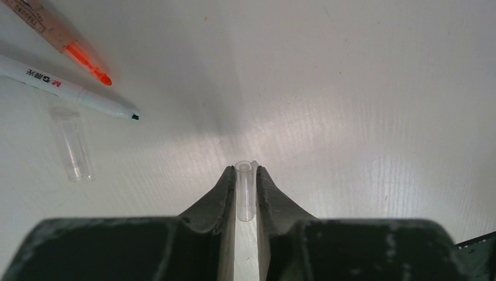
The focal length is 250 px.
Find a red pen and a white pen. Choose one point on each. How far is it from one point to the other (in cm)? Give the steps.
Red pen: at (37, 14), depth ≈ 12.2 cm
White pen: at (14, 69), depth ≈ 12.8 cm
Difference across the image ≈ 3.0 cm
Depth difference = 12.8 − 12.2 = 0.6 cm
Distance = √(difference across the image² + depth difference²) = √(3.0² + 0.6²) = 3.1 cm
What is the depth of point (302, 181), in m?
0.201
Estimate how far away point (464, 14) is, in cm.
16.5
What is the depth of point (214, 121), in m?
0.167
